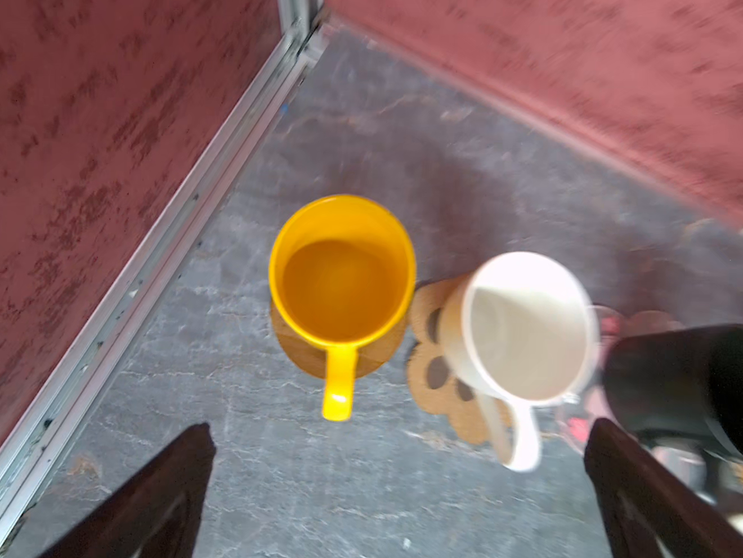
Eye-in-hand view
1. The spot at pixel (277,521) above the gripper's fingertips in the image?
no
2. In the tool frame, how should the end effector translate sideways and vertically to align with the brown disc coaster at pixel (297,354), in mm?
left by 75mm; down by 124mm
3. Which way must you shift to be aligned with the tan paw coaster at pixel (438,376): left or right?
right
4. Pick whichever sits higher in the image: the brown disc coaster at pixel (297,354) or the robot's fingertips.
the brown disc coaster at pixel (297,354)
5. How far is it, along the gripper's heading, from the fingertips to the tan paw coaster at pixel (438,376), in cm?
16.1cm
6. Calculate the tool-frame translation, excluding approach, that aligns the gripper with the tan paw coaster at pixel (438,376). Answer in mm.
right by 34mm; down by 150mm
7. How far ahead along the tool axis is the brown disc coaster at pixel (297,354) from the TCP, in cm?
15.7cm
